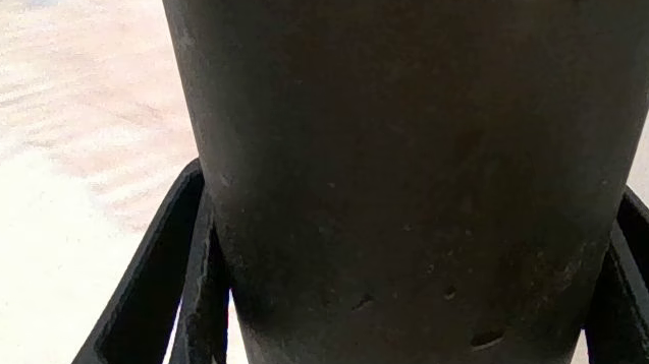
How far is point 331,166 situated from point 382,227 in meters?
0.012

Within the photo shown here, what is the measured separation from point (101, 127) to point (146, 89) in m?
0.054

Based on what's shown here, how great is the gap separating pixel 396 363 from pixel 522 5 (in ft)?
0.198

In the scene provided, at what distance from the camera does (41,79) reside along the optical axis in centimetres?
49.1

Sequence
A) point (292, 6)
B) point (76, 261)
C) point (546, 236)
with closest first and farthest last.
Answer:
point (292, 6) < point (546, 236) < point (76, 261)

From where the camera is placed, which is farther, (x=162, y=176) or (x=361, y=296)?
(x=162, y=176)

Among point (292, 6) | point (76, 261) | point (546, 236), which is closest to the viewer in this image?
point (292, 6)

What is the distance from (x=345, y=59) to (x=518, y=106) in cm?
2.1

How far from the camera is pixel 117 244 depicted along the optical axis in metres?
0.348

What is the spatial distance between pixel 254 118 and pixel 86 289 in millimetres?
262

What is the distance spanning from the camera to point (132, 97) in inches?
18.54

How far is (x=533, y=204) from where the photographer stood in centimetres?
8.9

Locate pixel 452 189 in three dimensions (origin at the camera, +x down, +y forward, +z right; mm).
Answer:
(1, 85, 16)

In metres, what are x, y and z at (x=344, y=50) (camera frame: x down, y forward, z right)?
(-0.015, 0.074, 0.002)

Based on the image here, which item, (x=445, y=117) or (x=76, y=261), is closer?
(x=445, y=117)

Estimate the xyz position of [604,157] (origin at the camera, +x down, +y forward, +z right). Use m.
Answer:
(-0.003, 0.091, 0.039)

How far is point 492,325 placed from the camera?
10.1 centimetres

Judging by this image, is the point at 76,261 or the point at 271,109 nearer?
the point at 271,109

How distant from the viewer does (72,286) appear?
32.2 centimetres

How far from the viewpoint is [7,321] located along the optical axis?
30.5cm

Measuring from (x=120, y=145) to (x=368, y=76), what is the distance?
14.68 inches

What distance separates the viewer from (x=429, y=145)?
0.081 metres

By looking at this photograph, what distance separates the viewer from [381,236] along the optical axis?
0.091 m
